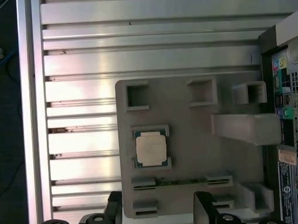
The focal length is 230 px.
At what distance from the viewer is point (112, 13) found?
1.159ft

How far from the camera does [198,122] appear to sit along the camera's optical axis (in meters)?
0.352

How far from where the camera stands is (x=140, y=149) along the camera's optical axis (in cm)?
33.3

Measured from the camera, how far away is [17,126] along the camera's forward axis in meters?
1.125

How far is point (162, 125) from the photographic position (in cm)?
33.8

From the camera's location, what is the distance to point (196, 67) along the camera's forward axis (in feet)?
1.177

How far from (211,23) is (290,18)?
113 mm

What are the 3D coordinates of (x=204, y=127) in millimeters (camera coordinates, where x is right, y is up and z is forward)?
(83, -23, 353)

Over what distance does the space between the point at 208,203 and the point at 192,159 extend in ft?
0.699

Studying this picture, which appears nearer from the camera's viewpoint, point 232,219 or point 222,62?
point 232,219

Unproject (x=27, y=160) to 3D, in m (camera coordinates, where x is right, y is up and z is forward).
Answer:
(-0.183, -0.073, 0.344)

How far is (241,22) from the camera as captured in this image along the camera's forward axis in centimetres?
36.3

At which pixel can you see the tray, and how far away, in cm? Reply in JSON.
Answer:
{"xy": [192, 143], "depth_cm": 35.2}

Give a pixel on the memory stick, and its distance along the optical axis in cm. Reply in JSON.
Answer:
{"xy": [184, 182], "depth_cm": 34.3}

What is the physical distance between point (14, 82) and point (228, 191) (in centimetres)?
113.2

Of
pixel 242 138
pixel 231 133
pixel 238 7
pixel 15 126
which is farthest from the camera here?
pixel 15 126

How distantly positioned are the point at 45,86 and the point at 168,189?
0.243 m

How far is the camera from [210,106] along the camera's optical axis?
0.353m

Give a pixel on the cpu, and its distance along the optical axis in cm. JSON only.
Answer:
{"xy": [150, 148], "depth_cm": 33.4}

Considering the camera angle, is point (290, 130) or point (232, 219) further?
point (290, 130)
